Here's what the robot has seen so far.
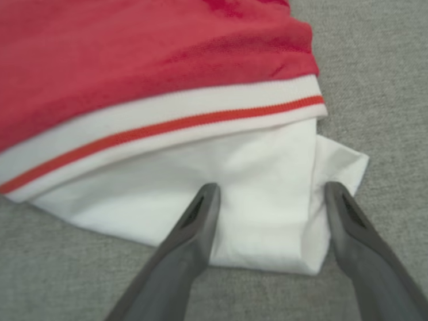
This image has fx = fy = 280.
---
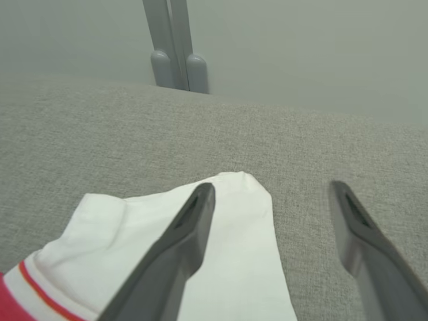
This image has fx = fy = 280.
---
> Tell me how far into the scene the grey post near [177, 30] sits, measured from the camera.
53.7cm
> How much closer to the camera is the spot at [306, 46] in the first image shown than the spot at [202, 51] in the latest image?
45.0cm
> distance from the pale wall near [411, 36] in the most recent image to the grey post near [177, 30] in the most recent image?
40.5cm
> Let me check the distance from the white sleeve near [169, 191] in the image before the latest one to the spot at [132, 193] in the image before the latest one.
1.3cm
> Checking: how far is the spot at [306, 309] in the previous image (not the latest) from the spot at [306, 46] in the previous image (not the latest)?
9.4cm
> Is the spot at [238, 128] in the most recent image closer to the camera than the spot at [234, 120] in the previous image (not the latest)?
nope
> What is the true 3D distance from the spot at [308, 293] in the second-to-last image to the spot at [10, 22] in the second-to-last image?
15.2cm
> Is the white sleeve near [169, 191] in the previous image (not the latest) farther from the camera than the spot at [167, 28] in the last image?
nope
